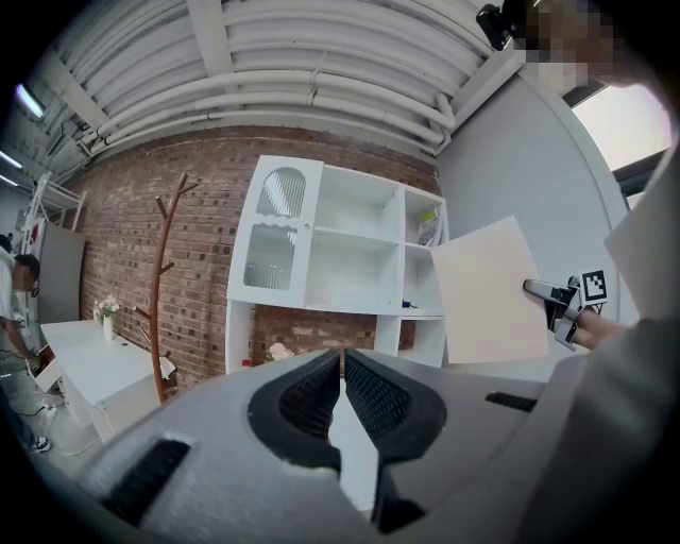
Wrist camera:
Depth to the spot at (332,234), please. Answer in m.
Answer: Approximately 0.663 metres.
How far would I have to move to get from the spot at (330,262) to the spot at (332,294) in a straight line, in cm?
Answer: Just about 17.1 centimetres.
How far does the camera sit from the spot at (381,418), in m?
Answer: Estimated at 0.065 metres.
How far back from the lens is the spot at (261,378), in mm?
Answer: Roughly 67 millimetres.
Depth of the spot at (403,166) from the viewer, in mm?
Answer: Roughly 1132 millimetres.
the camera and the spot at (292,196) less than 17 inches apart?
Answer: Nope
